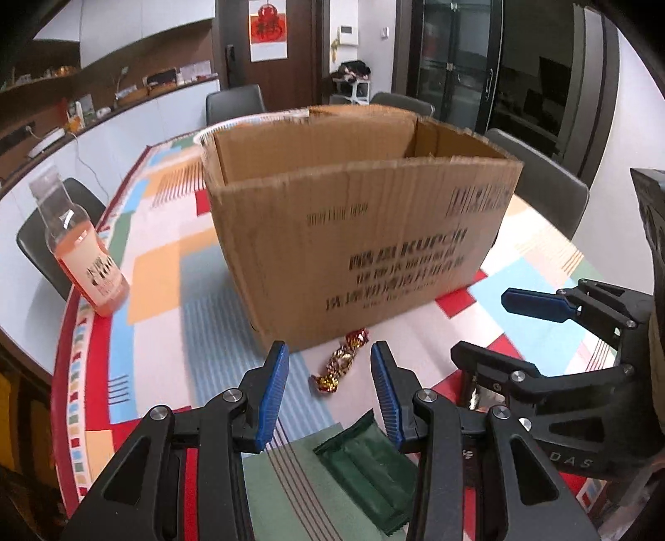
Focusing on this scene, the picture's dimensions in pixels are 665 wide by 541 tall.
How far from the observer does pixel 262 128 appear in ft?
0.647

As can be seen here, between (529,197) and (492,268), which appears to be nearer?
(492,268)

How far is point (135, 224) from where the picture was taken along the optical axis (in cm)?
35.3

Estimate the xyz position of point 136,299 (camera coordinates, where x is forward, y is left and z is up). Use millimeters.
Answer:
(247, 236, -19)

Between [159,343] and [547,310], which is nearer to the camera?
[547,310]

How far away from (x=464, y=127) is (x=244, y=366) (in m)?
1.787

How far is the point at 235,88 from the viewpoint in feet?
3.972

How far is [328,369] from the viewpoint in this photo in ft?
0.630

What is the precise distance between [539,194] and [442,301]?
536 mm

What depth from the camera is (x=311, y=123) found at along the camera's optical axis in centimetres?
21.0

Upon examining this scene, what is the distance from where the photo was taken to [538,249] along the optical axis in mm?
322

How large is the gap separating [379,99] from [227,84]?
161.8 centimetres

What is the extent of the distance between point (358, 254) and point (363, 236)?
1.3 cm

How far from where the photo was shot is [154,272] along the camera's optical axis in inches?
10.92

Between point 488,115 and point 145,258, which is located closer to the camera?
point 145,258

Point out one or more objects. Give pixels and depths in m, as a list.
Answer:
- open cardboard box (358, 233): 0.138 m
- dark green snack packet (370, 466): 0.142 m

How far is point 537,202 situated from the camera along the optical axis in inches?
18.62

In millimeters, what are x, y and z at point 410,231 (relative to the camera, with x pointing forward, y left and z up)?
(153, -51, 33)
